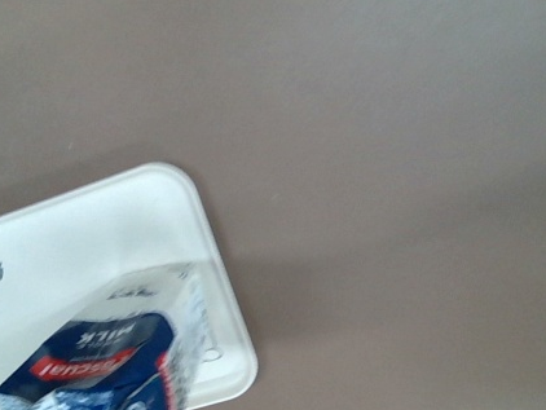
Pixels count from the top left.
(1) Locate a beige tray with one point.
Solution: [49, 273]
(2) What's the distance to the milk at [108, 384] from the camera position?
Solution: 232 mm
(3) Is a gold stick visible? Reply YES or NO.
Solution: NO
